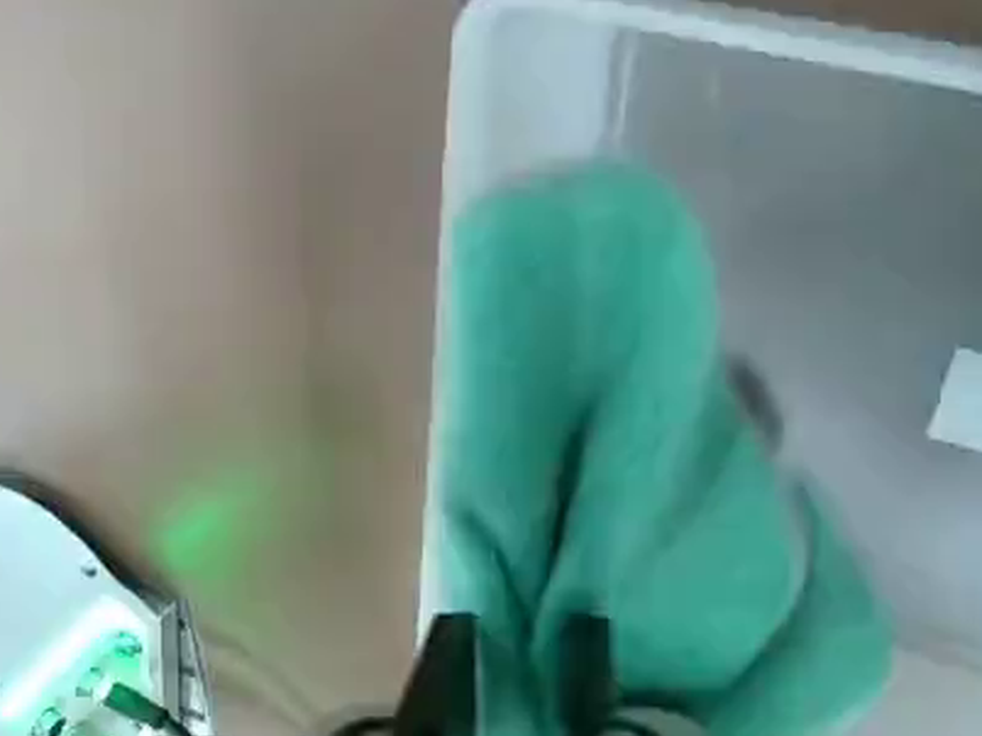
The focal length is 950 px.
Would the gripper have to move left or right to meet the green cloth seen at 619,446? Reply in plain English.
Answer:
To center on the green cloth seen at 619,446, the arm must translate right.
In camera terms, does the TCP go up or down to point at the green cloth seen at 619,446? Reply in plain English.
Answer:
For the jaws to point directly at the green cloth seen at 619,446, the camera frame direction is up.
